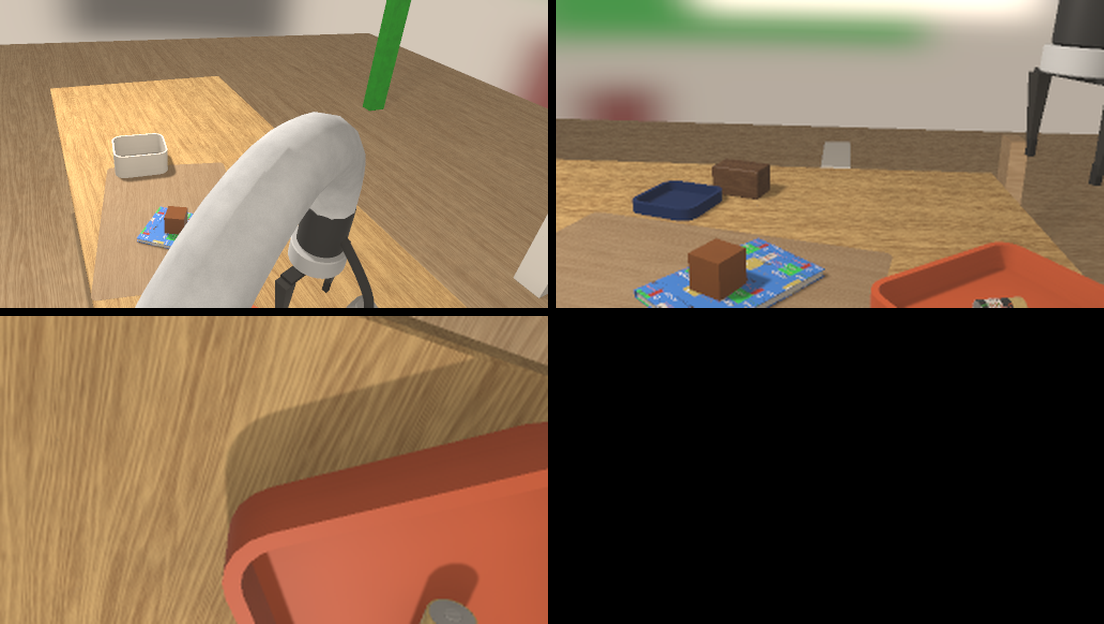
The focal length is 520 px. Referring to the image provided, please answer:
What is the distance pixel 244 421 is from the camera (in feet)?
0.735

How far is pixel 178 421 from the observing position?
22.4cm

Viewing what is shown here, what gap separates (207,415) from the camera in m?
0.223

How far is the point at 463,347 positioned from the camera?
0.693 ft

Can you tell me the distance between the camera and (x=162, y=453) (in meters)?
0.232

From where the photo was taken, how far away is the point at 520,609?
0.895 ft
